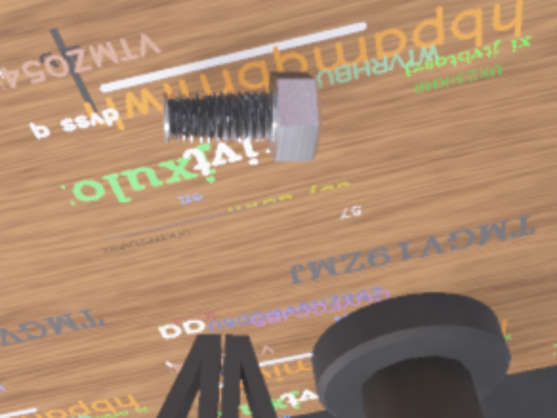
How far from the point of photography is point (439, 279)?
350 millimetres

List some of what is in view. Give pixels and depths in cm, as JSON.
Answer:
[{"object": "bolt", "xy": [254, 115], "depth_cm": 24.1}]

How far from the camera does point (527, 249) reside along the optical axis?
0.341 m

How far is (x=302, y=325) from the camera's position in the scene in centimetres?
36.4

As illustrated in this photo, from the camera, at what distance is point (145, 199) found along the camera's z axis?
289 millimetres
